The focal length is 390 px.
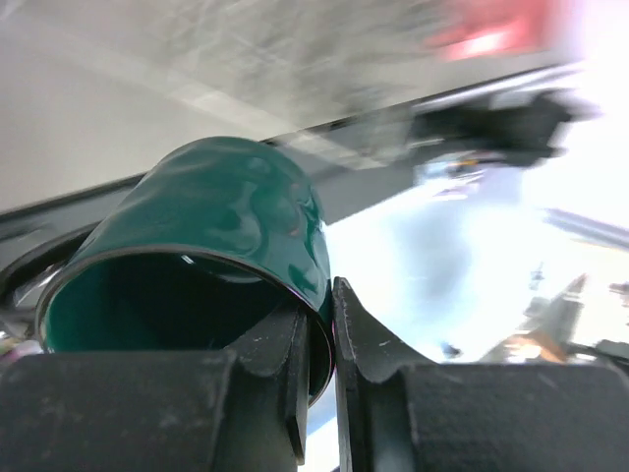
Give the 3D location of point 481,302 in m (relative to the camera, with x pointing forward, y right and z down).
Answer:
(0.868, 0.367, 0.149)

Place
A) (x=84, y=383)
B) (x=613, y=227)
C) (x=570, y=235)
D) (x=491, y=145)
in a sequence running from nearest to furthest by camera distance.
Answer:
1. (x=84, y=383)
2. (x=491, y=145)
3. (x=613, y=227)
4. (x=570, y=235)

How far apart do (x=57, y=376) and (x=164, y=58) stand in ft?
1.13

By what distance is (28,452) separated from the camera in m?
0.03

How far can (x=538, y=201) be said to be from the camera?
0.85 meters

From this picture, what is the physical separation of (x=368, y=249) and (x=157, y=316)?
0.42 metres

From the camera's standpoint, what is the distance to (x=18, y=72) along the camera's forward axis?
0.872 ft

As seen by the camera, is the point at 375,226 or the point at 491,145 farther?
the point at 375,226

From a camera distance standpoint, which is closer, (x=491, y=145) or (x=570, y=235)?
(x=491, y=145)

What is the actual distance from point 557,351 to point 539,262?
0.34 meters

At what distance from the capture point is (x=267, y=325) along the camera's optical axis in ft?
0.31

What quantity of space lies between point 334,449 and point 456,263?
41.5 cm

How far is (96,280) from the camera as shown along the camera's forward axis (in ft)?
0.45

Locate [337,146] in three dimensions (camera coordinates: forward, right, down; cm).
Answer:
(46.4, 2.2, -10.9)

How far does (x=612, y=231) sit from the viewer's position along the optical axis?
2.434 feet

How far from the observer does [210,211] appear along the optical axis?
114 mm

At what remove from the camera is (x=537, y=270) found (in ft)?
3.33

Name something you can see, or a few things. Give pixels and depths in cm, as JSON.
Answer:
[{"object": "dark teal mug", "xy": [221, 220], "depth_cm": 11.2}]
